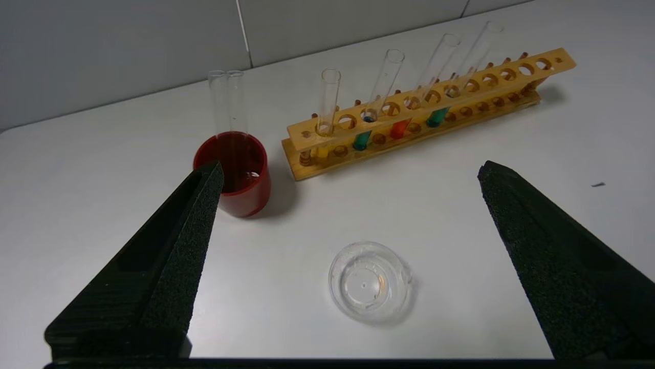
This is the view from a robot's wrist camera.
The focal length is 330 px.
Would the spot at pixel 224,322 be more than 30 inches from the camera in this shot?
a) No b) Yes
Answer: a
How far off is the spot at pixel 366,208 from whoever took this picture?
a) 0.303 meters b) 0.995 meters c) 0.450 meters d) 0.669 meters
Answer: c
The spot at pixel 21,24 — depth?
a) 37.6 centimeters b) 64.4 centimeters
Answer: a
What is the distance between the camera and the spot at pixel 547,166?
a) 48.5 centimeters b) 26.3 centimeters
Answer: a
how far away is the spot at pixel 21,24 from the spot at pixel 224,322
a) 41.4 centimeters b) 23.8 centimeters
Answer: a
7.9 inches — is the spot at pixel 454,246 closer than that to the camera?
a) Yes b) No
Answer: b
